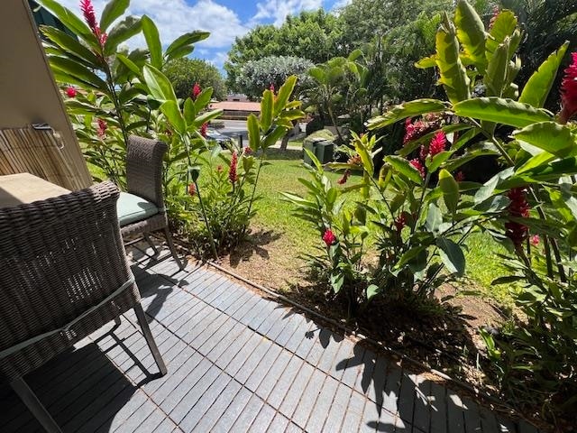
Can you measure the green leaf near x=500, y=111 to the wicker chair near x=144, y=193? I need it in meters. Close to 2.27 metres.
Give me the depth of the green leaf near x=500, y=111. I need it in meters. Its depth is about 1.11 metres.
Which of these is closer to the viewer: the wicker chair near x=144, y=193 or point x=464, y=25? Point x=464, y=25 sits closer.
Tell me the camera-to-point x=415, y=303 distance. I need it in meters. Point x=415, y=303 sits about 2.10 metres away.
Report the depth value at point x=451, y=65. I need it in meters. It's about 1.27 metres away.
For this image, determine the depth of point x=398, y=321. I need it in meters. Maybe 2.15 metres.
